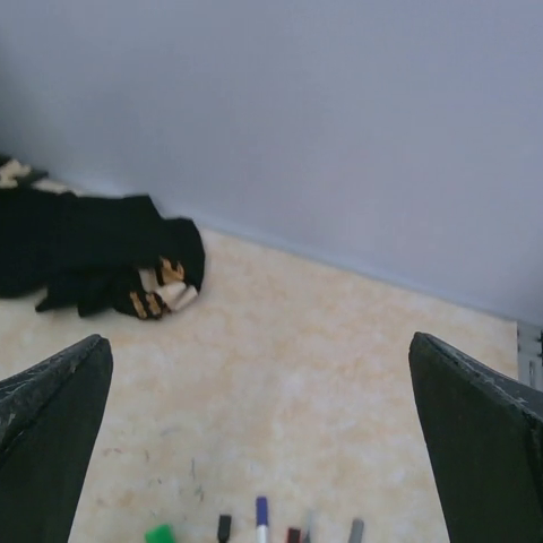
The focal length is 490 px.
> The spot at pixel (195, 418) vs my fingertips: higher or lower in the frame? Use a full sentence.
In the frame, the spot at pixel (195, 418) appears lower than the fingertips.
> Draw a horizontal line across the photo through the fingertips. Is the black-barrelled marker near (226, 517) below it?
Yes.
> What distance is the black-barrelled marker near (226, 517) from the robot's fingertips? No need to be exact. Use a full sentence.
Measured at the fingertips, my distance to the black-barrelled marker near (226, 517) is 17 in.
